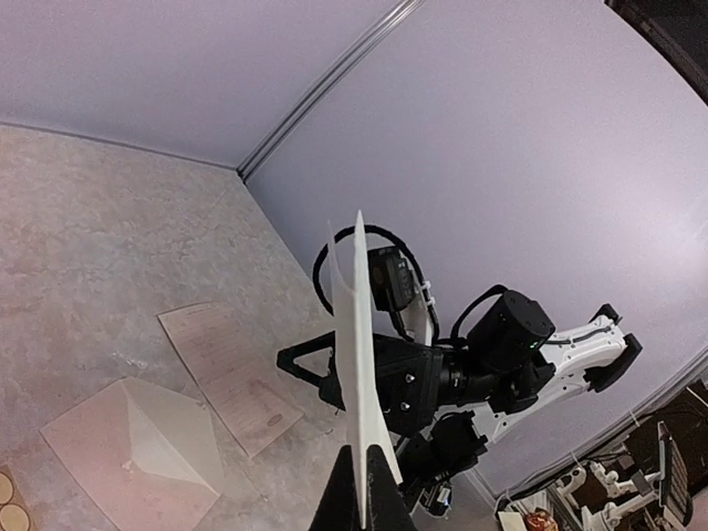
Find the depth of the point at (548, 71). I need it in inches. 27.0 in
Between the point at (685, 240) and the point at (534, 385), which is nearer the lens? The point at (534, 385)
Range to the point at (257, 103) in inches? 31.6 in
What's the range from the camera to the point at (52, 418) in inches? 10.2 in
